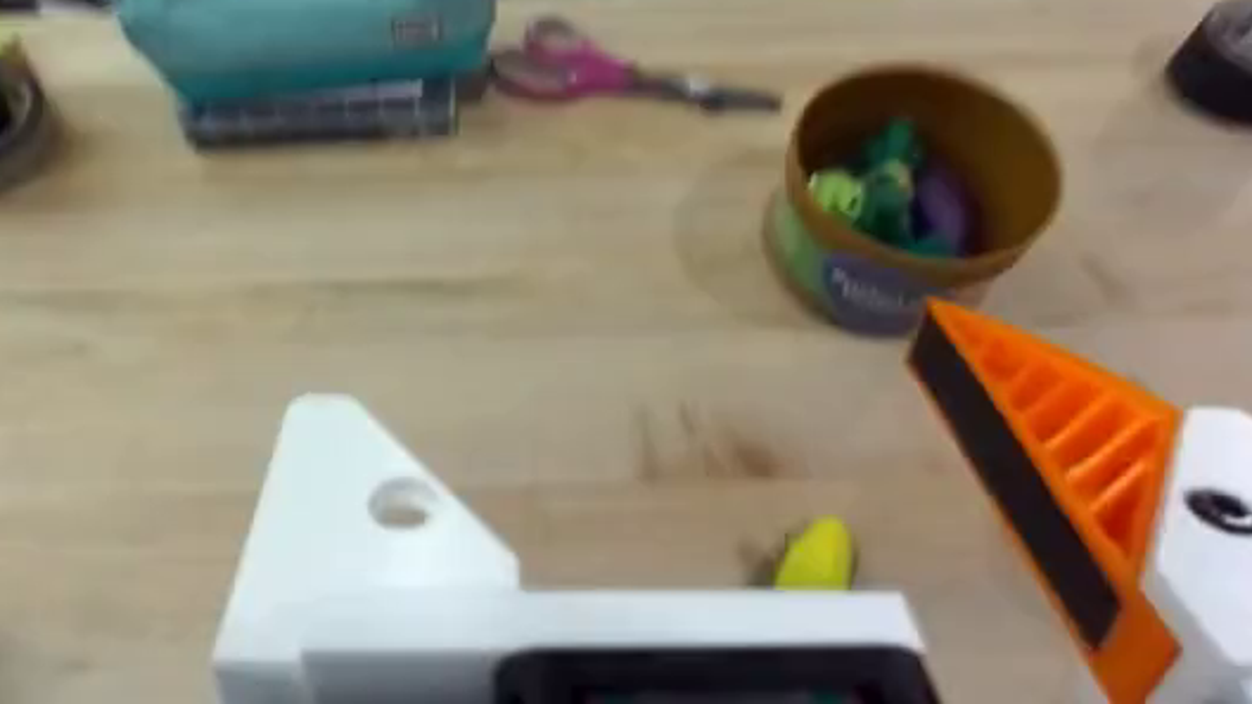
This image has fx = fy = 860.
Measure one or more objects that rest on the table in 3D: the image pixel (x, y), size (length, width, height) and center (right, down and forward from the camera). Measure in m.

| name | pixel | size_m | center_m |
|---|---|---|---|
| brown round container | [1006, 162] | [0.140, 0.136, 0.091] | [0.154, -0.079, 0.518] |
| black plastic object | [430, 107] | [0.192, 0.028, 0.029] | [-0.204, -0.156, 0.562] |

